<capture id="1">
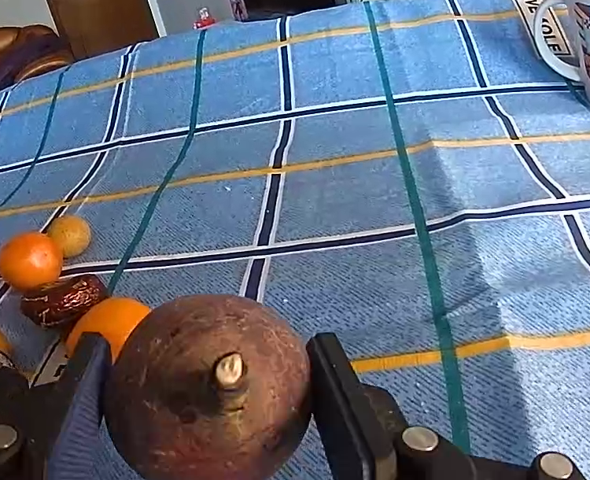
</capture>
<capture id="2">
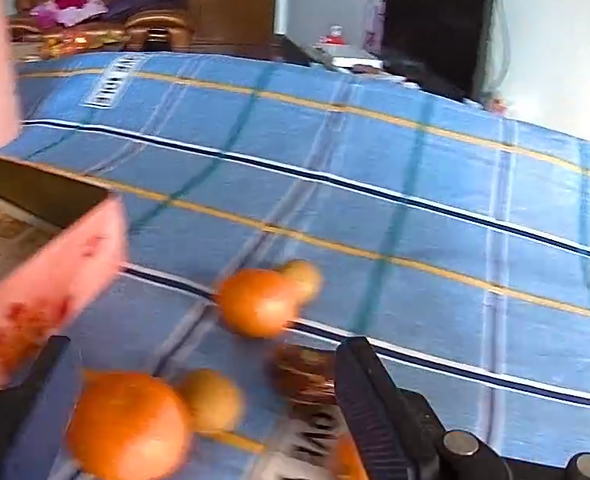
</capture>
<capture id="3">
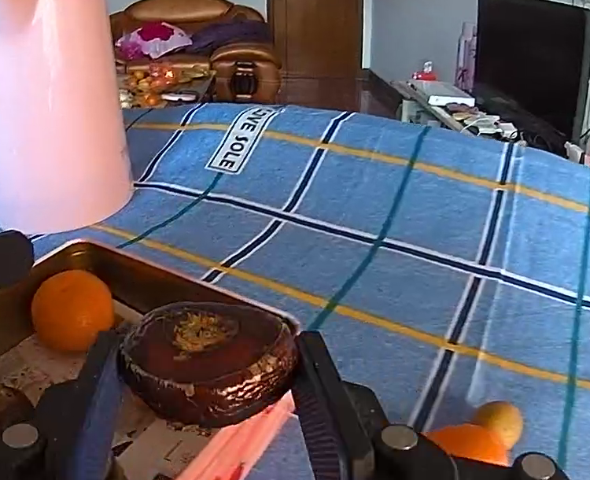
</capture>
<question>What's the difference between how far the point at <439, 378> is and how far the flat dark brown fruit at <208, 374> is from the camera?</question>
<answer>Around 143 mm</answer>
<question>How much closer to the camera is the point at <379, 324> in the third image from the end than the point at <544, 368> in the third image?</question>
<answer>63 mm</answer>
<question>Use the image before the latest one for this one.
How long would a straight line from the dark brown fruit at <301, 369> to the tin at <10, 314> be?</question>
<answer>Around 128 mm</answer>
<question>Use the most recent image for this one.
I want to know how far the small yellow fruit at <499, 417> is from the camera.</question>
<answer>Around 196 mm</answer>
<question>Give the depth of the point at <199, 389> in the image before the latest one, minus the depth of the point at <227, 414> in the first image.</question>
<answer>95 mm</answer>
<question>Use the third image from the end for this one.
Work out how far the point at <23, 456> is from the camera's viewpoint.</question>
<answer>Around 67 mm</answer>
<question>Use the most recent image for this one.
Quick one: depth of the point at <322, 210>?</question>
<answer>Around 378 mm</answer>
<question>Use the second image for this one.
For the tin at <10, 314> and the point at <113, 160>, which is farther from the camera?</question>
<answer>The point at <113, 160></answer>
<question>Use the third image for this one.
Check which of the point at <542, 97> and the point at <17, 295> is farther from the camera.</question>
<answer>The point at <542, 97></answer>
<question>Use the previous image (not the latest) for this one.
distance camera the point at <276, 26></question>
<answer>Around 4329 mm</answer>
